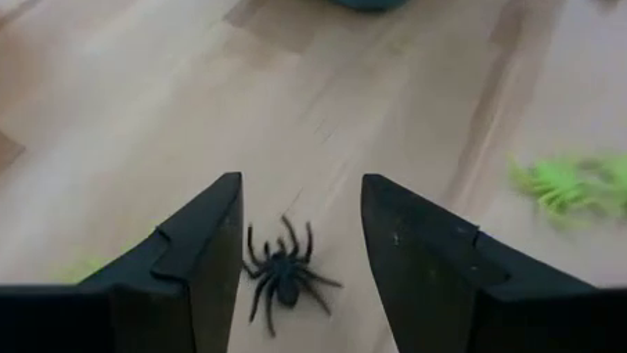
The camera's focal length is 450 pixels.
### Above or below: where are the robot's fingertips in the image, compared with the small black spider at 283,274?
In the image, the robot's fingertips are above the small black spider at 283,274.

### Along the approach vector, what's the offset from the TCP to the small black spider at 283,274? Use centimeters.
About 1.5 cm, forward only.

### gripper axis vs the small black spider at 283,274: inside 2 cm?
No

